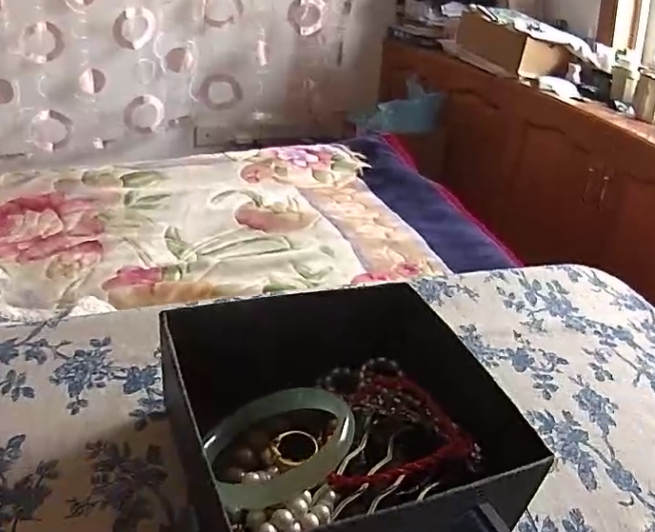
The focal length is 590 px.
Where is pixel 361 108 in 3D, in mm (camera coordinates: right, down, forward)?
(151, -642, 2330)

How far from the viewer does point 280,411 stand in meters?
0.257

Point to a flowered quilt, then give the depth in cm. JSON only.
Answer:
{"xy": [77, 236], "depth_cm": 101.7}

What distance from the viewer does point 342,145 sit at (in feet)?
5.182

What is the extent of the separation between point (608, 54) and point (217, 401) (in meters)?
1.910

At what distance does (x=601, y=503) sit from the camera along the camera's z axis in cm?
25.8

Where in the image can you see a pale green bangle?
(279, 419)

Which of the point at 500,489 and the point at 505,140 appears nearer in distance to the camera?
the point at 500,489

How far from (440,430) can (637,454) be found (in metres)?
0.144

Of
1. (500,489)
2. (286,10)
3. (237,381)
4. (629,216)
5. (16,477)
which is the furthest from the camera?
(286,10)

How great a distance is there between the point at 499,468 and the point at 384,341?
0.098 meters

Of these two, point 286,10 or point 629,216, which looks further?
point 286,10

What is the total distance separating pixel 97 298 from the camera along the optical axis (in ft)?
2.585

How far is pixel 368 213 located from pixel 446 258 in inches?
8.34

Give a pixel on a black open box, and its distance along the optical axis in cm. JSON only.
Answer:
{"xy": [410, 326], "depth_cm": 29.3}

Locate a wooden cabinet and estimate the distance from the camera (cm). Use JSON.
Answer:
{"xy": [611, 166], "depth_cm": 140.3}

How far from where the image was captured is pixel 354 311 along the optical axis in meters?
0.292

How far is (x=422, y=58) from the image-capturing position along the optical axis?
2055 millimetres

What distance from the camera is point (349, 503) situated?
217mm

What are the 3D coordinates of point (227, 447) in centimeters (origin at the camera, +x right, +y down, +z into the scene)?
(-4.4, 8.1, 25.0)

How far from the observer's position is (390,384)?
267 mm
